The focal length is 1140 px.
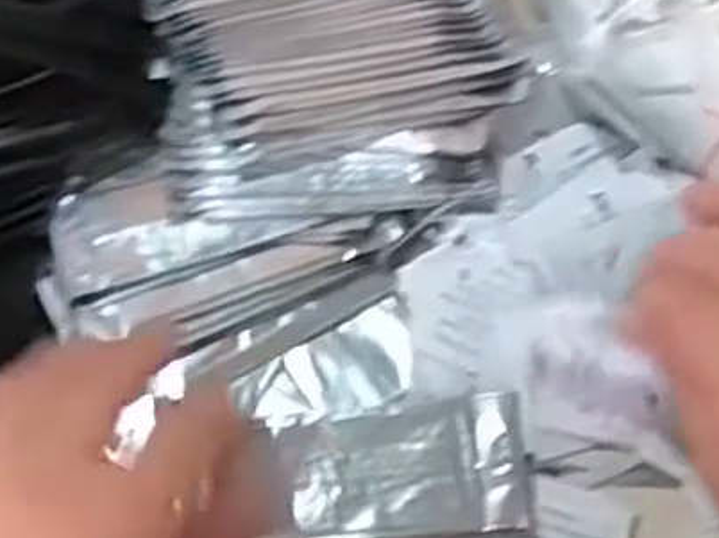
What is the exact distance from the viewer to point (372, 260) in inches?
17.09

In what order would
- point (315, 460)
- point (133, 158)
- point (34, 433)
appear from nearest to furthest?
point (34, 433) < point (315, 460) < point (133, 158)

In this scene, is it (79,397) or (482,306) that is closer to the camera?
(79,397)

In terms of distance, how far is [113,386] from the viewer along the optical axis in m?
0.35

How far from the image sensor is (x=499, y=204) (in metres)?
0.43

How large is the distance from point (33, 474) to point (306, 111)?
178 mm

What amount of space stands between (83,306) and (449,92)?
0.525 feet

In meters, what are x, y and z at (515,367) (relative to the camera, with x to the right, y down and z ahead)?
(0.057, 0.036, 0.413)

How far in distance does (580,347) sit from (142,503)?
6.74 inches

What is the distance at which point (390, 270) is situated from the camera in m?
0.43

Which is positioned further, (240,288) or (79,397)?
(240,288)

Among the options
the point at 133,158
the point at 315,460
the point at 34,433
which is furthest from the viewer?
the point at 133,158

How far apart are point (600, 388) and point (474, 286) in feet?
0.20

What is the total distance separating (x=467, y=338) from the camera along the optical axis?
414 millimetres

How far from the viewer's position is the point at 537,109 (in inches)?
18.15

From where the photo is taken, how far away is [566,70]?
459 mm

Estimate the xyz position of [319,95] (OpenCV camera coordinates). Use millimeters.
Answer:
(-15, -68, 443)

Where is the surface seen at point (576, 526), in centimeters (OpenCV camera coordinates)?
(7.8, 9.2, 40.7)

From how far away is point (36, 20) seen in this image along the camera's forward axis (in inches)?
17.33

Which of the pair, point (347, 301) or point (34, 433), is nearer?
point (34, 433)

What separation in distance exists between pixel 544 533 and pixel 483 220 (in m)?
0.12

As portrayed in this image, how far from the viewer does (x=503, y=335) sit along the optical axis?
0.41 metres

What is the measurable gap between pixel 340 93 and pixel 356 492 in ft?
0.50
